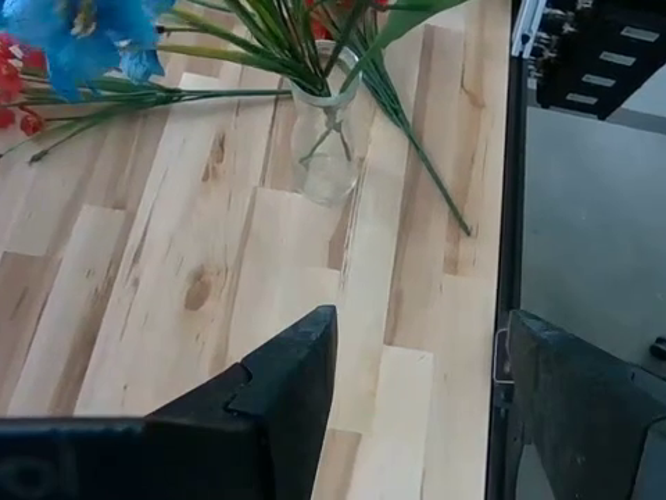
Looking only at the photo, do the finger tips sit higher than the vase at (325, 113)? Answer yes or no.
no
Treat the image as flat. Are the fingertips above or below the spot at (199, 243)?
below
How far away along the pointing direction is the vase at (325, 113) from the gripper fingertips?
19.8 centimetres
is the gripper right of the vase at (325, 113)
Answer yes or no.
yes
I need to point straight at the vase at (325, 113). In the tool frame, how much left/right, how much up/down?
left 5.1 centimetres / up 4.2 centimetres
